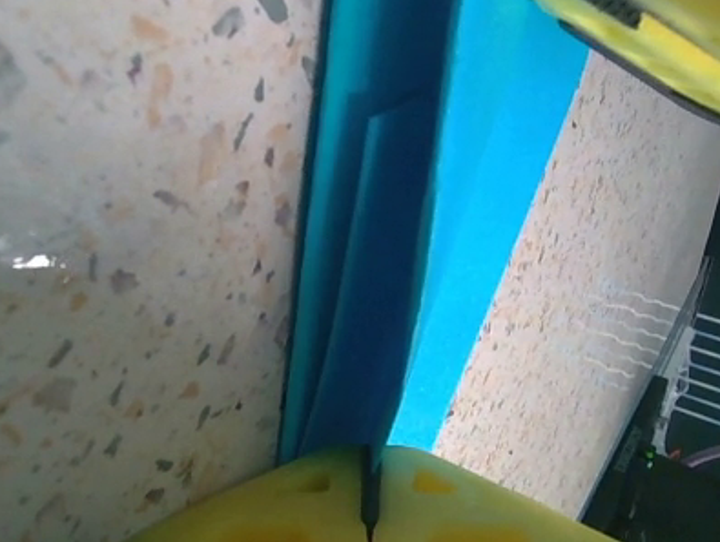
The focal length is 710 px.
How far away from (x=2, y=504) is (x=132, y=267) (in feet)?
0.066

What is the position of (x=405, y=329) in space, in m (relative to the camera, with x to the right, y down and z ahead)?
(0.005, 0.007, 0.085)

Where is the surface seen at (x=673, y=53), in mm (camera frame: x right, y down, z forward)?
(38, -26, 84)

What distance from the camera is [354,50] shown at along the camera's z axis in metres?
0.072

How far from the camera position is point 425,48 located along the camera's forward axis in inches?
3.03

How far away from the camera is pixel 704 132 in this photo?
0.372 meters

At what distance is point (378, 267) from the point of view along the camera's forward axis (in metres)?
0.083

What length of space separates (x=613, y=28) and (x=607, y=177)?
0.403 feet

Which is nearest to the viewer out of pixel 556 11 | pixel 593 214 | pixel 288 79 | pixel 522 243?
pixel 288 79

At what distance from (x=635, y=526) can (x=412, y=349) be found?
1.280 ft

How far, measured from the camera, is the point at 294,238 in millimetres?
77

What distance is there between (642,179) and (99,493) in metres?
0.231

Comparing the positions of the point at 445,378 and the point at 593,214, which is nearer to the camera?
the point at 445,378

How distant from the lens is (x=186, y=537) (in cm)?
6.9

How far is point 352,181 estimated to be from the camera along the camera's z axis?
7.8cm

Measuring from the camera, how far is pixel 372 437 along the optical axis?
3.52 inches

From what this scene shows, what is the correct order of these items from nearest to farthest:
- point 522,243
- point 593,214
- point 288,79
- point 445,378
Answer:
point 288,79
point 445,378
point 522,243
point 593,214

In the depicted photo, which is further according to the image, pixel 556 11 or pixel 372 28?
pixel 556 11

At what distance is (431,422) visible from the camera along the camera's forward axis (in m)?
0.122

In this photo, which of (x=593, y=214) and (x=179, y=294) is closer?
(x=179, y=294)

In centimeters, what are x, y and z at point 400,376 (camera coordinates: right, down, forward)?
(0.5, 1.3, 8.7)

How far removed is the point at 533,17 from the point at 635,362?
0.319 metres
